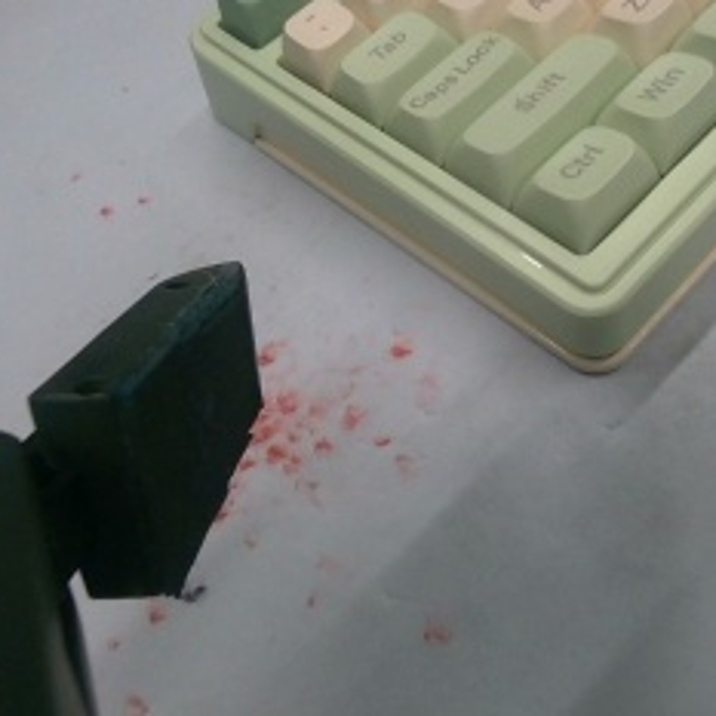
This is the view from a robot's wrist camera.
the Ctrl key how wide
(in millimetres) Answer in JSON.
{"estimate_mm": 22}
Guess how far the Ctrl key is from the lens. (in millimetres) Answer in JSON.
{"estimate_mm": 118}
